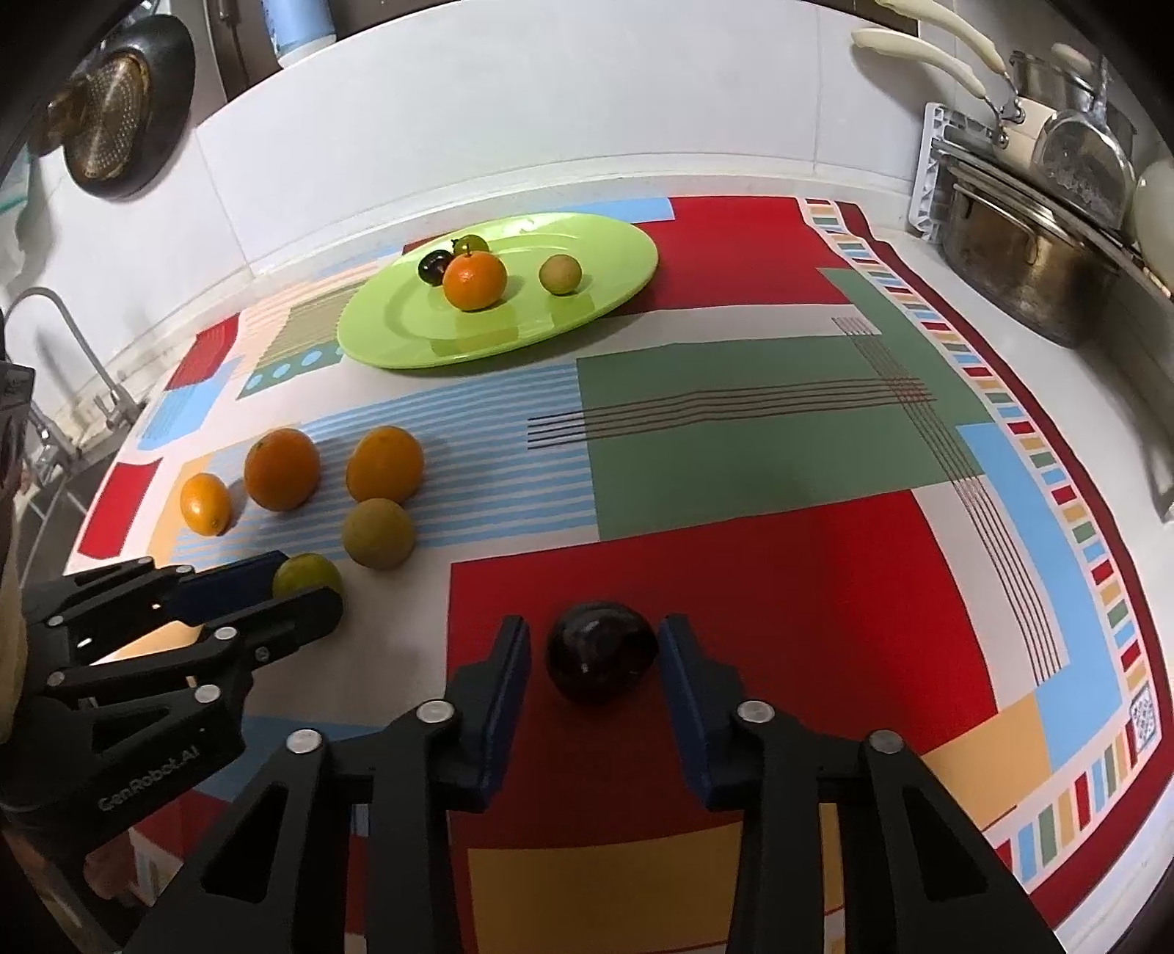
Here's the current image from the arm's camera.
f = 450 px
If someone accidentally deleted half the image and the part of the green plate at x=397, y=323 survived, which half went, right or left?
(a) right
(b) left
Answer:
a
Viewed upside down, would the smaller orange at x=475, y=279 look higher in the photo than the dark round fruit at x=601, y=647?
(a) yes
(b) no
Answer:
b
